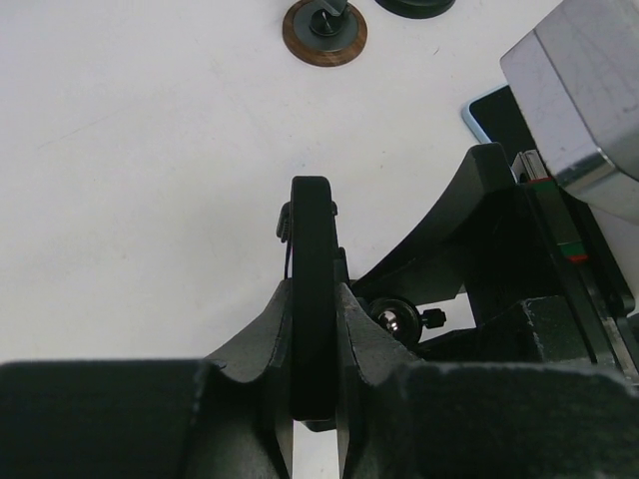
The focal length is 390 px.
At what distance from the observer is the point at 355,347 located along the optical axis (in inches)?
3.35

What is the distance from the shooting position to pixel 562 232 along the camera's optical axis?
118 mm

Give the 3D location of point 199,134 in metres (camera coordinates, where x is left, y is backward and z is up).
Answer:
(0.121, -0.386, 0.110)

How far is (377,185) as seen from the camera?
0.39 m

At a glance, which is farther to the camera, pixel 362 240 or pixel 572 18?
pixel 362 240

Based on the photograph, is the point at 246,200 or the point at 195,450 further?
the point at 246,200

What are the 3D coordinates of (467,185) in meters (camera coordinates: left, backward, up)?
(-0.051, -0.137, 0.021)

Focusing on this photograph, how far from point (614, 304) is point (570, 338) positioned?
1.8cm

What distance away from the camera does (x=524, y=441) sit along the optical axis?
0.03 m

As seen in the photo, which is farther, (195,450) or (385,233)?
(385,233)

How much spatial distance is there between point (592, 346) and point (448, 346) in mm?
53

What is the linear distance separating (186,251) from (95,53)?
24.0 cm

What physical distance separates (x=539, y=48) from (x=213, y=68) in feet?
1.28

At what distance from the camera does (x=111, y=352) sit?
325 millimetres

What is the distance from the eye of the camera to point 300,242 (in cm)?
11.7

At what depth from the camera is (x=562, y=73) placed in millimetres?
79

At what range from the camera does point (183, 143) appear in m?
0.38

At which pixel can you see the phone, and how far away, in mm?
[312, 239], 117 mm
